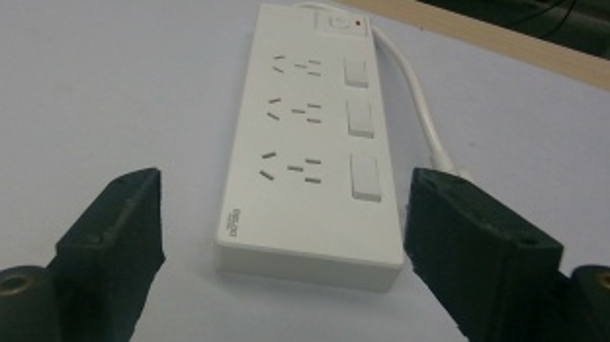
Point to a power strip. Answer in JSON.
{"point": [315, 143]}
